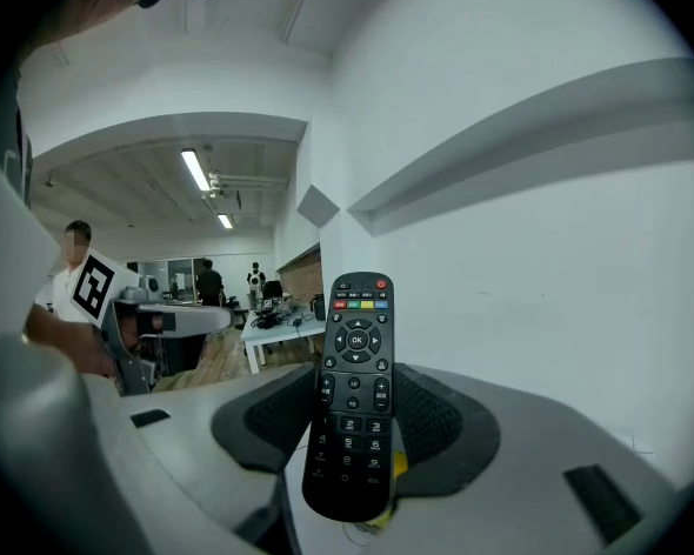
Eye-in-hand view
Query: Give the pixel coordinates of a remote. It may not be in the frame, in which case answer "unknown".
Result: (355,386)
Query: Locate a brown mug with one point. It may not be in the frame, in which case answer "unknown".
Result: unknown
